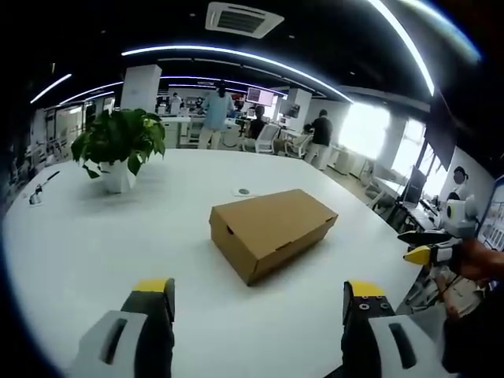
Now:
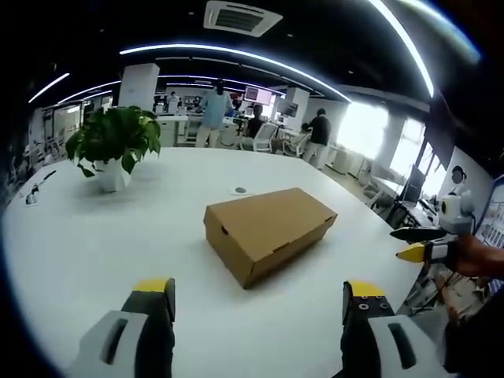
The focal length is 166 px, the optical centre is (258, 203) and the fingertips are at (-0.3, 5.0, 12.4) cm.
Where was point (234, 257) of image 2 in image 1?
[238, 256]
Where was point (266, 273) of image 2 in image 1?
[269, 271]
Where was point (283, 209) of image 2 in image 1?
[286, 209]
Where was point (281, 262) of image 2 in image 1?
[283, 261]
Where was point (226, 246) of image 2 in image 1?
[231, 246]
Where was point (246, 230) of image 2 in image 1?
[251, 230]
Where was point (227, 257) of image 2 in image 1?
[231, 256]
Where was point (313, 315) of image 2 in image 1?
[313, 313]
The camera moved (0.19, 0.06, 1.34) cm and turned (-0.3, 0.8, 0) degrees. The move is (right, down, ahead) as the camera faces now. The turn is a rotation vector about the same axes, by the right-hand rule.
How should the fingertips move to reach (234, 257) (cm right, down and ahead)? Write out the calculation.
In image 1: (238, 256)
Lens distortion: small
Corrected for the turn = (238, 256) rotated by (0.3, -0.8, 0) degrees = (236, 255)
Disparity in x = 236 − 234 = 2 px, too small to triangulate
Depth ≈ 27.4 cm
Right of the camera ≈ -4.2 cm
Down from the camera ≈ 9.3 cm
Offset = (right, down, depth) − fingertips = (-4.2, 9.3, 27.4) − (-0.3, 5.0, 12.4) = (-3.9, 4.3, 15.0) cm
Between the fingers? no
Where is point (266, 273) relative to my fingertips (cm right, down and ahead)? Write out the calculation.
In image 1: (269, 271)
Lens distortion: small
Corrected for the turn = (269, 271) rotated by (0.3, -0.8, 0) degrees = (267, 270)
Disparity in y = 270 − 273 = -3 px, too small to triangulate
Depth ≈ 30.9 cm
Right of the camera ≈ 1.5 cm
Down from the camera ≈ 13.8 cm
Offset = (right, down, depth) − fingertips = (1.5, 13.8, 30.9) − (-0.3, 5.0, 12.4) = (1.8, 8.8, 18.5) cm
Between the fingers? no
